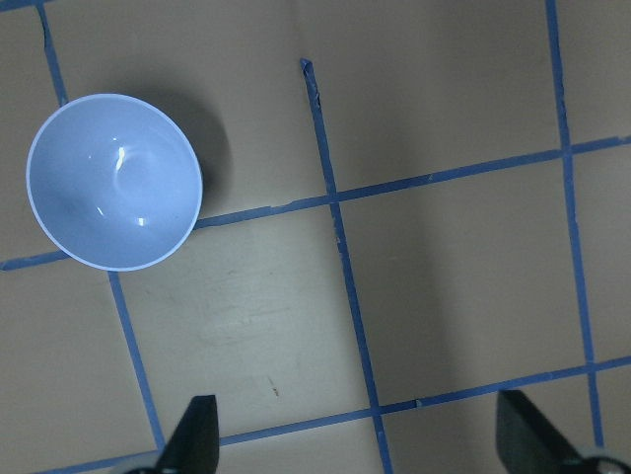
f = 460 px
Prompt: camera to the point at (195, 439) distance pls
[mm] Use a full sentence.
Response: Seen from the camera, the point at (195, 439) lies at a depth of 121mm.

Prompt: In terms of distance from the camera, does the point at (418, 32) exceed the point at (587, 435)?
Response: No.

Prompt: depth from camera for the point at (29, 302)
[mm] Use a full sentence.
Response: The estimated depth of the point at (29, 302) from the camera is 472mm.

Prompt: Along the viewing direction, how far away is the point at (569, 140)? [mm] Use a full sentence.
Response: The camera's distance to the point at (569, 140) comes out to 454mm.

